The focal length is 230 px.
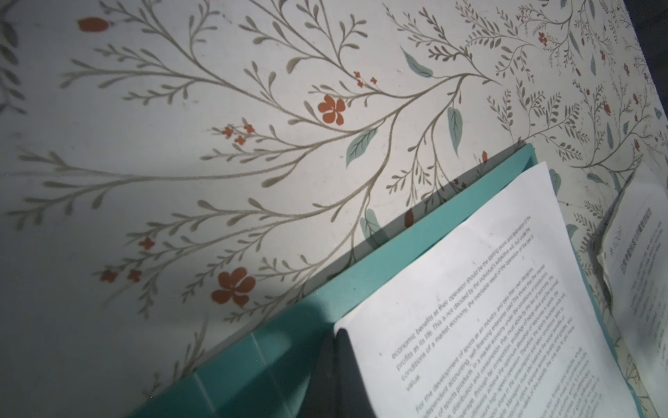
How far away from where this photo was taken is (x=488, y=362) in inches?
5.31

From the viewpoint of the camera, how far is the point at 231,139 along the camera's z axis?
0.099 m

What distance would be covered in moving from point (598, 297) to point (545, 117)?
0.506ft

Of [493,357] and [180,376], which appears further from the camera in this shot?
[493,357]

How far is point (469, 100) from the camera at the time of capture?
16.9 cm

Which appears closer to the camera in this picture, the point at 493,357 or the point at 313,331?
the point at 313,331

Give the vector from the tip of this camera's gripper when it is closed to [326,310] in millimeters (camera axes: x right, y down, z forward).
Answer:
(-3, -10, 7)

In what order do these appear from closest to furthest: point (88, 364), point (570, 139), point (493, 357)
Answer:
1. point (88, 364)
2. point (493, 357)
3. point (570, 139)

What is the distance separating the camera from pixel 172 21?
3.79 inches

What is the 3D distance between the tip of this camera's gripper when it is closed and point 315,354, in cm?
0.9

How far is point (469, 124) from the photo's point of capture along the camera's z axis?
6.50 inches

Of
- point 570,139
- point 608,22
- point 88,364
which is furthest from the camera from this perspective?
point 608,22

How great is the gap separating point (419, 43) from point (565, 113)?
18.5 cm

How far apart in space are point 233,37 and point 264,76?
20 millimetres

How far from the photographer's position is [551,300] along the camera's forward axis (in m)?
0.169

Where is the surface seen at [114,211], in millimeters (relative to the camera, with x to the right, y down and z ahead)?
(-75, 1, 80)

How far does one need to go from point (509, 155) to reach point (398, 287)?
0.457ft

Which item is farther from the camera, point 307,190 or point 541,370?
point 541,370

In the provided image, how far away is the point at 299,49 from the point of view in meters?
0.118

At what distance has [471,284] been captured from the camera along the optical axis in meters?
0.138

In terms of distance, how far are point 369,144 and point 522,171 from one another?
132 mm

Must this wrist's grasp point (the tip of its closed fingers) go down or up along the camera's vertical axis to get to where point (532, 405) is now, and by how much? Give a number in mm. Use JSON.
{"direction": "down", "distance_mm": 63}

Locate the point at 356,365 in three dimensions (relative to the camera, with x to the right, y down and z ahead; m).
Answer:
(0.007, 0.045, 0.073)

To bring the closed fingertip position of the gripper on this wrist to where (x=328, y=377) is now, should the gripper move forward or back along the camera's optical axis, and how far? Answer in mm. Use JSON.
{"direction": "back", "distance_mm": 25}

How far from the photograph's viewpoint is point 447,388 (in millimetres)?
121

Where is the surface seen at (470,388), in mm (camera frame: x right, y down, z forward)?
(74, 91, 127)

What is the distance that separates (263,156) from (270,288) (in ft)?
0.173
